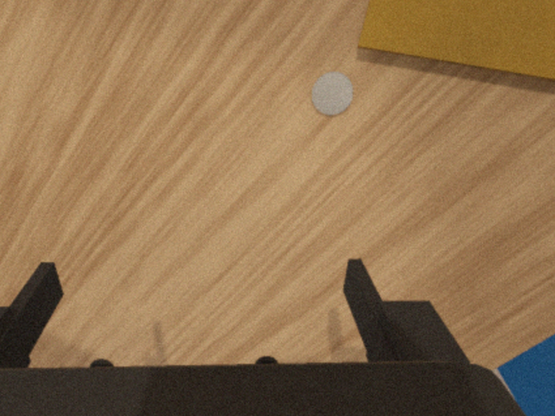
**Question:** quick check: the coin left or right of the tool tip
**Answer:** I'm going with right.

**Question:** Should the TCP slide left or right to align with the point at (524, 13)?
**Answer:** Right, no doubt.

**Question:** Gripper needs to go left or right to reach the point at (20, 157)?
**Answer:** For the point at (20, 157), it's left.

